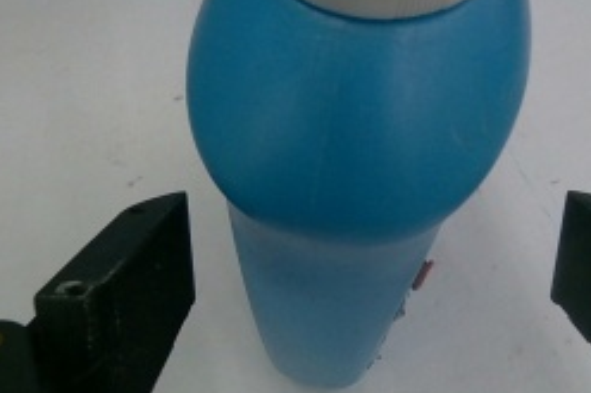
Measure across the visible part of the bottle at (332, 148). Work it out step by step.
Real size ≈ 4.3 cm
Opposite edges: (198, 148), (501, 148)
Apparent size = 501 - 198 = 303 px
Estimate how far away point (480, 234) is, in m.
0.239
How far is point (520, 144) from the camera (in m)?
0.261
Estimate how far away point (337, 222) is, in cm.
7.1
